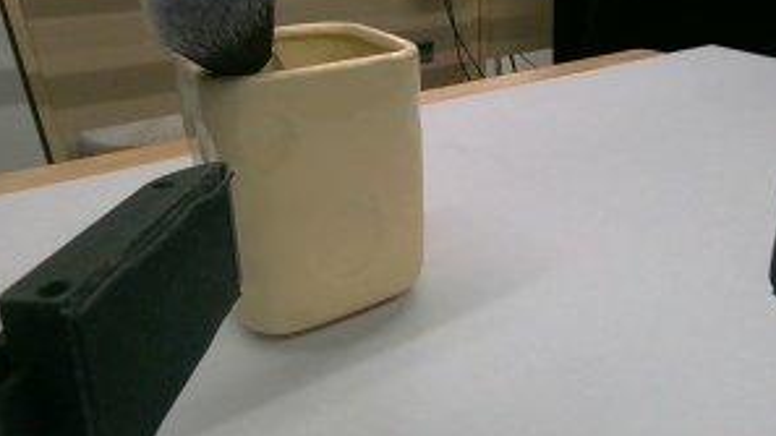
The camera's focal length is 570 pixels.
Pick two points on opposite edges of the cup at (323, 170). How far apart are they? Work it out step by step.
True size: about 13.0 cm
Endpoints: (284, 27), (362, 309)
Size in the image = sqrt((362 - 284)^2 + (309 - 27)^2) = 293 px
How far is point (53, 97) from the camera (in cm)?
122.7
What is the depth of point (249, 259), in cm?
20.9
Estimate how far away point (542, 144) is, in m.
0.416
